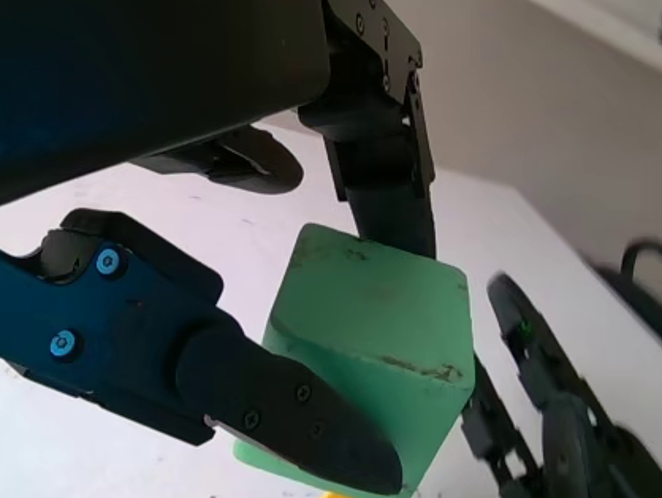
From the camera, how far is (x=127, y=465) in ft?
1.097

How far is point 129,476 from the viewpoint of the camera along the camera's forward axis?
0.330 meters

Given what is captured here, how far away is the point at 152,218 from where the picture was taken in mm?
512

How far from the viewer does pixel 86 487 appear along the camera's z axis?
0.314 meters

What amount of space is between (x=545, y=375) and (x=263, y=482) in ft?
0.556

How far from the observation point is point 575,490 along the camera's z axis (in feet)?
0.945

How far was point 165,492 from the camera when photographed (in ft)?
1.093

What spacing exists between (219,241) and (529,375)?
28.2cm

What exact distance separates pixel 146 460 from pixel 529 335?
0.730 ft

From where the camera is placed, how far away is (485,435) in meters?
0.363

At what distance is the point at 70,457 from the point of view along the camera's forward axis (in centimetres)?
32.2

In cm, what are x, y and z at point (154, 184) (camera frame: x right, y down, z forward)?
(-16.0, -5.8, 55.1)

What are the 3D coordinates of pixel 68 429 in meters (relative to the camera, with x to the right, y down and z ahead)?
(-0.145, 0.100, 0.334)

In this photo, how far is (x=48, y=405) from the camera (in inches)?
13.33

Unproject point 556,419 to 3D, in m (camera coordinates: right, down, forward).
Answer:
(0.104, 0.079, 0.300)
